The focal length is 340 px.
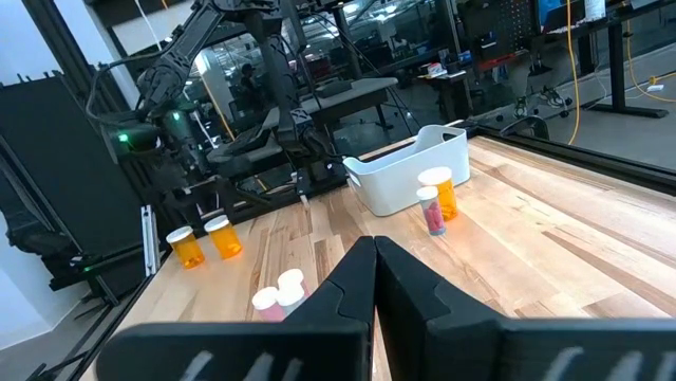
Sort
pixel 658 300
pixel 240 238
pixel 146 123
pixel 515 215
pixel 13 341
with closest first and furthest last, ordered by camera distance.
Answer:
pixel 658 300
pixel 515 215
pixel 146 123
pixel 240 238
pixel 13 341

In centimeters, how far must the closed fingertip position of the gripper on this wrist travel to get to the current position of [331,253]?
39.8

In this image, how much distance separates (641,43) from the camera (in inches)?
132.67

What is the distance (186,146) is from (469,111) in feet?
11.429

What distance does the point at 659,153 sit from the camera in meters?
1.988

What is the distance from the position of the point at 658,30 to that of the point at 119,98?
5103 mm

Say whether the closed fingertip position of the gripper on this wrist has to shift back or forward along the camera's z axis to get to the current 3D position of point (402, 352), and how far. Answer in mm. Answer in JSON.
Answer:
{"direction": "back", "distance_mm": 37}

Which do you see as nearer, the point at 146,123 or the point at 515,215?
the point at 515,215

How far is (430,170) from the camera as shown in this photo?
50.7cm

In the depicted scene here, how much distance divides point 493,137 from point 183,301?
0.649 metres

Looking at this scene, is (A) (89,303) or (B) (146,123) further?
(A) (89,303)

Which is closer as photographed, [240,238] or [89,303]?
[240,238]

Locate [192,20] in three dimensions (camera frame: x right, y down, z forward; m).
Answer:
(-0.253, -0.282, 0.562)

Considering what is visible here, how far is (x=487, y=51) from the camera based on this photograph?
7.164 ft

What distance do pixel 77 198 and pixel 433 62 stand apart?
3009 millimetres

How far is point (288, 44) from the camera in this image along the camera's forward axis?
28.12 inches

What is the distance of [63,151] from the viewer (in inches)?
93.15

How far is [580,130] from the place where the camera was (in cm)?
268.9

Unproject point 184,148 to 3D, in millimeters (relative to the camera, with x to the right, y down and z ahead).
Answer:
(-258, -68, 546)

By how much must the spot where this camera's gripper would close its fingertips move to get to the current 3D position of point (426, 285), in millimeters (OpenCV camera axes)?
(6, 1, -38)

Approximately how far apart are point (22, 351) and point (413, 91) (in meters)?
3.684

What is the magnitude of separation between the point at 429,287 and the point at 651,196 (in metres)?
0.446

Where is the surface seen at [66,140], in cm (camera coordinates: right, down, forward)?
(-194.7, -35.6, 235.8)

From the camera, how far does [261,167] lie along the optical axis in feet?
3.629

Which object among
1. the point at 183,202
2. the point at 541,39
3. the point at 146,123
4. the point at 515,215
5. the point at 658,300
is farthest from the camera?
the point at 541,39

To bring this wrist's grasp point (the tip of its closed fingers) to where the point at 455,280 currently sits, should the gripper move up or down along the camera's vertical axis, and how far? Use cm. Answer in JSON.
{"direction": "down", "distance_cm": 7.6}

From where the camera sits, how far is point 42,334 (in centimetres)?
242.3
